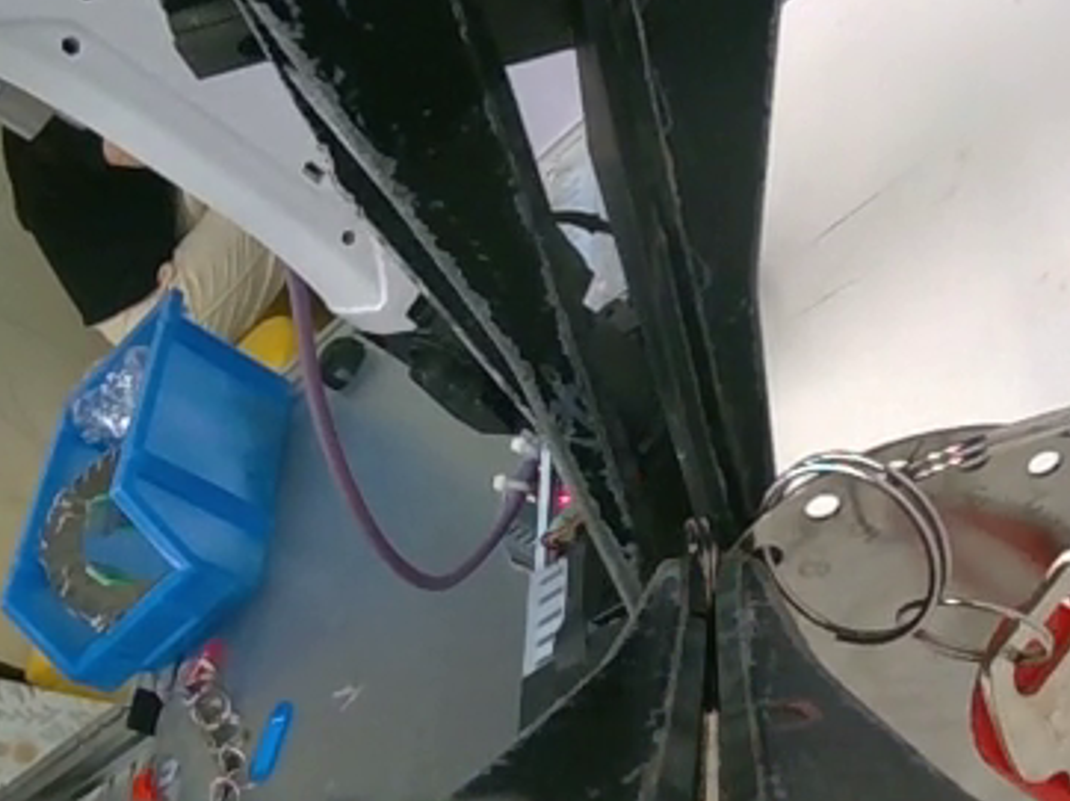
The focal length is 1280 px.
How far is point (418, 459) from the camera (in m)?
0.770
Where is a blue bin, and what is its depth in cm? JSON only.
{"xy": [205, 441], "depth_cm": 87.7}
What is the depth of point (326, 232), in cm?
44.5
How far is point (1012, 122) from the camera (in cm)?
53.4
